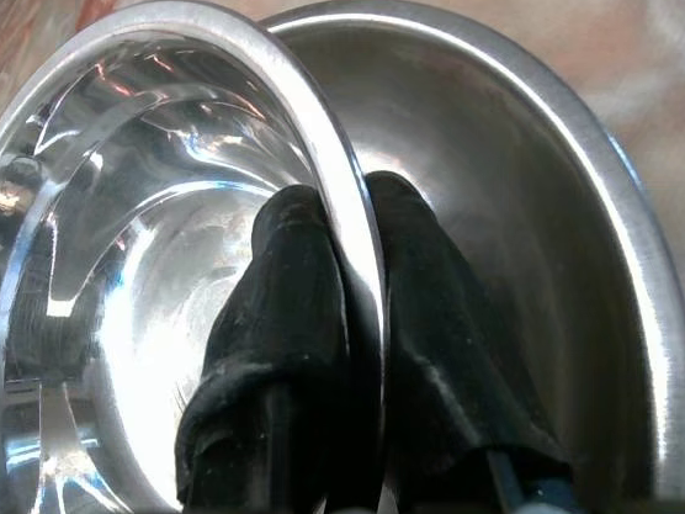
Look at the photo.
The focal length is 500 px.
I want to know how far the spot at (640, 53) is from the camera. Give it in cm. Around 11.6 cm.
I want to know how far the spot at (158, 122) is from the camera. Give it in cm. Around 13.1 cm.
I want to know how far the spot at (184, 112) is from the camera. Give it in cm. Around 12.6 cm.
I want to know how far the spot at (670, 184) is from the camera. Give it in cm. Around 9.9 cm.
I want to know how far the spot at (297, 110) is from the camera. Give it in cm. Around 7.4 cm.
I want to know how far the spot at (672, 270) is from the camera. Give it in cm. Around 7.7 cm.
